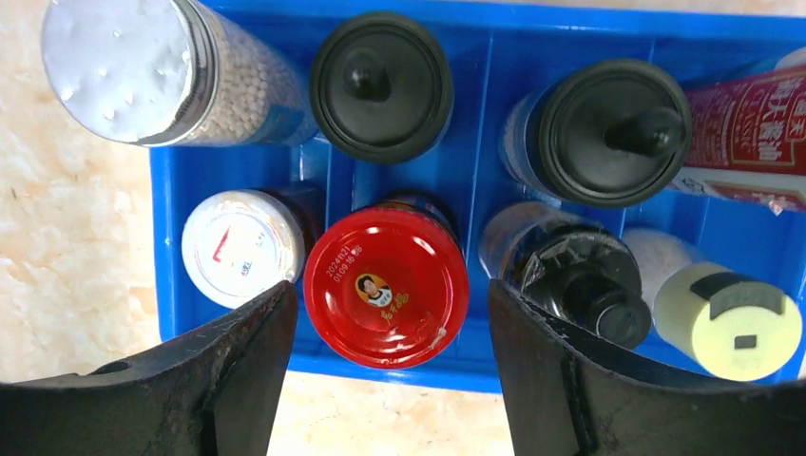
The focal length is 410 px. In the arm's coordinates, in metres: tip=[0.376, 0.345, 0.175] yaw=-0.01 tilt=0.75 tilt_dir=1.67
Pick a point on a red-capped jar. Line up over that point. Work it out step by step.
Red-capped jar: pixel (387, 284)
Where the gripper would land: (394, 281)
Gap right in the picture ≈ -0.003 m
Gap up in the picture ≈ -0.001 m
Picture right, in the arm's axes = (cos(yaw), sin(yaw)) = (cos(-0.01), sin(-0.01)) = (1.000, -0.010)
Picture up, in the arm's axes = (-sin(yaw), cos(yaw)) = (0.010, 1.000)
Move = gap right * picture right + gap up * picture up = -0.003 * (1.000, -0.010) + (-0.001) * (0.010, 1.000) = (-0.003, -0.001) m
Goal = tip + move = (0.376, 0.345) + (-0.003, -0.001) = (0.373, 0.344) m
Length of the move = sqrt((-0.003)^2 + (-0.001)^2) = 0.003 m
Already lined up (within 0.02 m)? 0.003 < 0.02, so yes
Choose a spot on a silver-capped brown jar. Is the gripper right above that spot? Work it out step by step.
Silver-capped brown jar: pixel (163, 76)
Where the gripper would land: (394, 281)
Gap right in the picture ≈ -0.076 m
Gap up in the picture ≈ 0.073 m
Picture right, in the arm's axes = (cos(yaw), sin(yaw)) = (cos(-0.01), sin(-0.01)) = (1.000, -0.010)
Picture up, in the arm's axes = (-sin(yaw), cos(yaw)) = (0.010, 1.000)
Move = gap right * picture right + gap up * picture up = -0.076 * (1.000, -0.010) + 0.073 * (0.010, 1.000) = (-0.075, 0.074) m
Goal = tip + move = (0.376, 0.345) + (-0.075, 0.074) = (0.301, 0.419) m
Length of the move = sqrt((-0.075)^2 + 0.074^2) = 0.105 m
Lined up (within 0.02 m)? 0.105 >= 0.02, so no
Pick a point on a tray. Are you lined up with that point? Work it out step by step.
Tray: pixel (516, 47)
Where the gripper would land: (394, 281)
Gap right in the picture ≈ 0.056 m
Gap up in the picture ≈ 0.110 m
Picture right, in the arm's axes = (cos(yaw), sin(yaw)) = (cos(-0.01), sin(-0.01)) = (1.000, -0.010)
Picture up, in the arm's axes = (-sin(yaw), cos(yaw)) = (0.010, 1.000)
Move = gap right * picture right + gap up * picture up = 0.056 * (1.000, -0.010) + 0.110 * (0.010, 1.000) = (0.057, 0.109) m
Goal = tip + move = (0.376, 0.345) + (0.057, 0.109) = (0.433, 0.454) m
Length of the move = sqrt(0.057^2 + 0.109^2) = 0.123 m
Lined up (within 0.02 m)? 0.123 >= 0.02, so no
